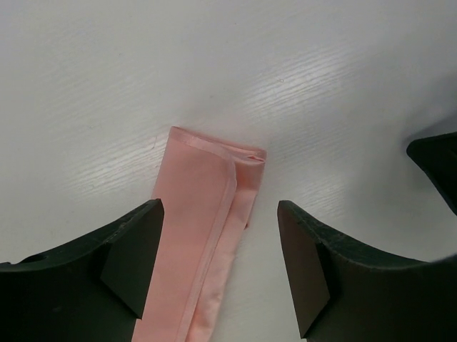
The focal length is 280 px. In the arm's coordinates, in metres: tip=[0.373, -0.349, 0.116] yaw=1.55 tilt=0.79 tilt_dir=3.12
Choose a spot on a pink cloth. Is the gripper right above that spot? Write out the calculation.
Pink cloth: pixel (210, 176)
Where the gripper would land: (224, 181)
Gap right in the image ~ -0.013 m
Gap up in the image ~ 0.005 m
Image right, in the arm's axes = (cos(yaw), sin(yaw)) = (cos(1.55), sin(1.55)) = (0.021, 1.000)
Image up, in the arm's axes = (-sin(yaw), cos(yaw)) = (-1.000, 0.021)
Move = gap right * image right + gap up * image up = -0.013 * (0.021, 1.000) + 0.005 * (-1.000, 0.021) = (-0.005, -0.013) m
Target = tip + move = (0.373, -0.349) + (-0.005, -0.013) = (0.368, -0.362) m
Length of the move = sqrt((-0.005)**2 + (-0.013)**2) = 0.014 m
Lined up (within 0.02 m)? 0.014 < 0.02, so yes
